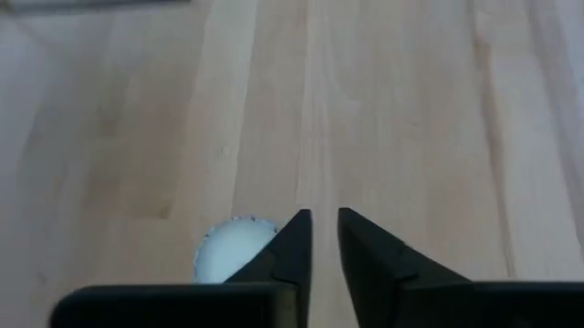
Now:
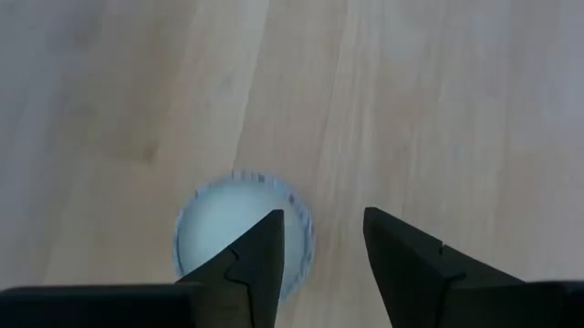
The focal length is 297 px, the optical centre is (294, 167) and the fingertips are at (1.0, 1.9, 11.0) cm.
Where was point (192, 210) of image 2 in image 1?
[205, 245]
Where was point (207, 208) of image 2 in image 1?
[216, 243]
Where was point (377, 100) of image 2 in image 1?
[333, 151]
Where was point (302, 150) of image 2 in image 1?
[282, 194]
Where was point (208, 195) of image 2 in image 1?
[216, 233]
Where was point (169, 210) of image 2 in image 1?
[184, 251]
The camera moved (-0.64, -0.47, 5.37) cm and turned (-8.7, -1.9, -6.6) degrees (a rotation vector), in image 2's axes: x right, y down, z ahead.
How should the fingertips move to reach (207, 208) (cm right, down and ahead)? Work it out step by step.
In image 1: (216, 243)
Lens distortion: small
With the camera's turn undone = (216, 243) rotated by (8.7, 1.9, 6.6) degrees = (223, 188)
Disparity in y = 188 - 208 = -20 px
Pixels from centre = 188 - 167 = 21 px
Depth = (focal length · move down - pixels from centre · move ahead) / disparity = (297 · (-0.47) - 21 · 5.37) / (-20) = (-139.59 - 112.77) / (-20) = -252.36 / (-20) = 12.6 cm
Right of the camera = (x - centre x) · depth / focal length = (207 - 294) · 12.6 / 297 = -3.7 cm
Down from the camera = (y - centre y) · depth / focal length = (208 - 167) · 12.6 / 297 = 1.7 cm
From the fingertips = (right, down, depth) - fingertips = (-3.7, 1.7, 12.6) - (1.0, 1.9, 11.0) = (-4.7, -0.2, 1.6) cm
Is that point where the fingertips would close? no
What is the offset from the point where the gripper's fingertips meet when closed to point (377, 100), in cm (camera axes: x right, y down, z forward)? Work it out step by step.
In image 1: (333, 151)
Lens distortion: small
With the camera's turn undone = (333, 151) rotated by (8.7, 1.9, 6.6) degrees = (348, 110)
Disparity in x = 348 - 377 = -29 px
Pixels from centre = 348 - 294 = 54 px
Depth = (focal length · move right - pixels from centre · move ahead) / disparity = (297 · (-0.64) - 54 · 5.37) / (-29) = (-190.08 - 289.98) / (-29) = -480.06 / (-29) = 16.6 cm
Right of the camera = (x - centre x) · depth / focal length = (377 - 294) · 16.6 / 297 = 4.6 cm
Down from the camera = (y - centre y) · depth / focal length = (100 - 167) · 16.6 / 297 = -3.7 cm
From the fingertips = (right, down, depth) - fingertips = (4.6, -3.7, 16.6) - (1.0, 1.9, 11.0) = (3.6, -5.6, 5.6) cm
Is that point where the fingertips would close? no
